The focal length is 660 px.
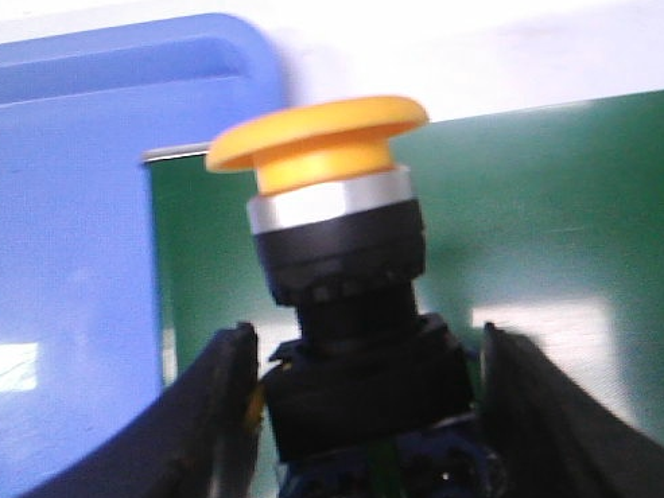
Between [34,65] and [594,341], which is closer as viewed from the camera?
[594,341]

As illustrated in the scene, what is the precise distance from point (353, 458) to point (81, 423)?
30.3 cm

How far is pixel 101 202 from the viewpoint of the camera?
0.387 m

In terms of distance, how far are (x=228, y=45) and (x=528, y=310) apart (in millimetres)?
209

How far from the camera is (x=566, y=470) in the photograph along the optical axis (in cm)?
8.2

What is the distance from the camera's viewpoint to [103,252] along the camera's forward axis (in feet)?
1.254

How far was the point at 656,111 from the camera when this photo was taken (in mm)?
253

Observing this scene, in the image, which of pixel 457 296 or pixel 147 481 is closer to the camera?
pixel 147 481

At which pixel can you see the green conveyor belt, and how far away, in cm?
[583,242], 25.3 cm

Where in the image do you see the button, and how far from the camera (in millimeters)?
(321, 146), 110 millimeters

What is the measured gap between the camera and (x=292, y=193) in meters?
0.110

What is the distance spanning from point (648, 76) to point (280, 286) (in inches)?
11.09

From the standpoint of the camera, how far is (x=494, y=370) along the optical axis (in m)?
0.115

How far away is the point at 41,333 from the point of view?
0.385 meters

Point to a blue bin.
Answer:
(46,271)

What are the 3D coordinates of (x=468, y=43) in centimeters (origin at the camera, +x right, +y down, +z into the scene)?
(7.3, -11.0, 34.7)

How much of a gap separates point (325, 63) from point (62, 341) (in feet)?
0.697

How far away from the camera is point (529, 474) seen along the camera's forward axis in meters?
0.096

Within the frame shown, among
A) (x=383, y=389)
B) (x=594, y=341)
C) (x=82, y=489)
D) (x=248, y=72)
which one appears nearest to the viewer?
(x=82, y=489)

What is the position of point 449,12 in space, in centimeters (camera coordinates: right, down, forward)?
(6.4, -12.8, 35.3)
